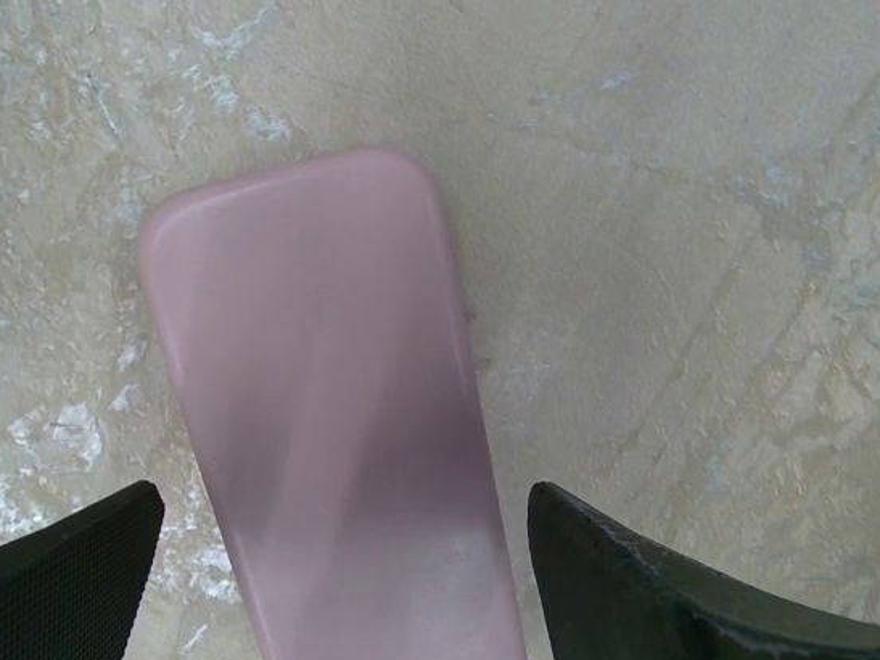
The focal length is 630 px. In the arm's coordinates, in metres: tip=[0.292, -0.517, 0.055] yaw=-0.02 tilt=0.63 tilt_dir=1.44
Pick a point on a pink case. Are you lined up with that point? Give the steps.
Pink case: pixel (303, 282)
Spot straight below the gripper: (343, 493)
Gap right in the picture ≈ -0.008 m
Gap up in the picture ≈ 0.050 m
Picture right, in the arm's axes = (cos(yaw), sin(yaw)) = (cos(-0.02), sin(-0.02)) = (1.000, -0.020)
Picture up, in the arm's axes = (-sin(yaw), cos(yaw)) = (0.020, 1.000)
Move = gap right · picture right + gap up · picture up = -0.008 · (1.000, -0.020) + 0.050 · (0.020, 1.000) = (-0.007, 0.050) m
New position = tip + move = (0.292, -0.517) + (-0.007, 0.050) = (0.285, -0.467) m
Length of the move = √((-0.007)² + 0.050²) = 0.050 m
Lined up (within 0.02 m)? 0.050 ≥ 0.02, so no
